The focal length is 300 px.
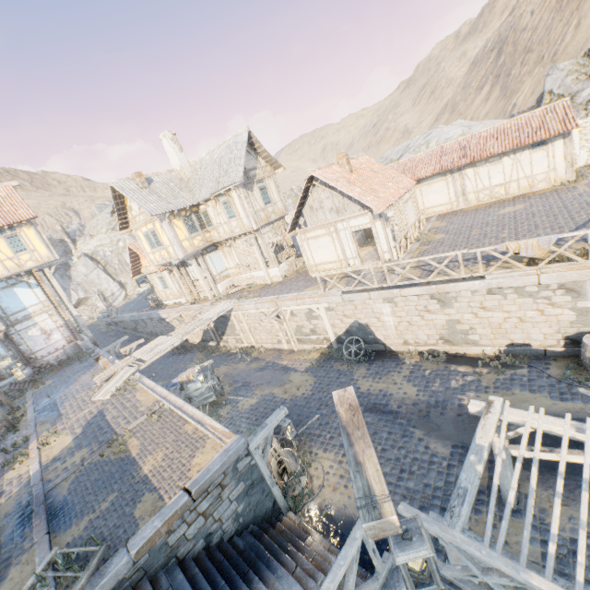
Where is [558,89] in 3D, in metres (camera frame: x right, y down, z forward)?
(21.01, -16.37, 23.55)

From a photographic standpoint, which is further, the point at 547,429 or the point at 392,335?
the point at 392,335

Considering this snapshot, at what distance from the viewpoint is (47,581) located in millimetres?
5953

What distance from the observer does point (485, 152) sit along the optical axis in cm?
1884

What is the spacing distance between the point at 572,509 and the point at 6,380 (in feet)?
91.8

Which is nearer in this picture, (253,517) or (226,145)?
(253,517)

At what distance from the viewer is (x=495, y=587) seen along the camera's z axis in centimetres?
329

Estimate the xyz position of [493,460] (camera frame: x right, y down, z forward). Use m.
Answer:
(5.55, 4.62, 8.23)

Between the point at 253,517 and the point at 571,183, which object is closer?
the point at 253,517

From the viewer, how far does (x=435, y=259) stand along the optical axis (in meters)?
14.3

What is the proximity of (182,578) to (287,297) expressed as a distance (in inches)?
481

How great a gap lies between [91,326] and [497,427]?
4034 centimetres

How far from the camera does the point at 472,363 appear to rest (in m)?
11.8

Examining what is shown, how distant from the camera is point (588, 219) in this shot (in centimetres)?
1228

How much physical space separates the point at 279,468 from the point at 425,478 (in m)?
4.84

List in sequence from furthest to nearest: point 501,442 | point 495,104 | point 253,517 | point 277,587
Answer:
point 495,104 > point 253,517 > point 277,587 > point 501,442

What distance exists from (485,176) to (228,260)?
62.7ft

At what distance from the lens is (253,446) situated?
26.1ft

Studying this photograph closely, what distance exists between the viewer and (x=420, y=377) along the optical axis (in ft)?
39.9

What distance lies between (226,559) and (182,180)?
22362mm

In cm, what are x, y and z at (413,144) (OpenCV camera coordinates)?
(1399, -1780, 3484)

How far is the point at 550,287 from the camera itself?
32.5 ft

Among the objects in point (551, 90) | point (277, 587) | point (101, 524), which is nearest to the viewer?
point (277, 587)
